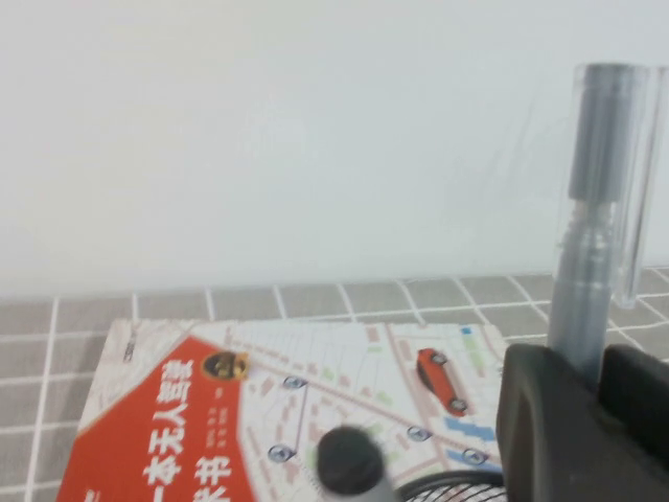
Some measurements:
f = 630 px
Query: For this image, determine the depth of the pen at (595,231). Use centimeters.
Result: 11.1 cm
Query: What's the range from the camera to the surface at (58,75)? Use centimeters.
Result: 37.7 cm
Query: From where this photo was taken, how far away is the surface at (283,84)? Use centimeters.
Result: 41.2 cm
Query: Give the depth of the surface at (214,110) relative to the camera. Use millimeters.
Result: 410 mm
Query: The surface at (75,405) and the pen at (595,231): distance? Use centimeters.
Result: 31.9 cm
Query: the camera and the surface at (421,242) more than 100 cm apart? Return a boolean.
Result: False
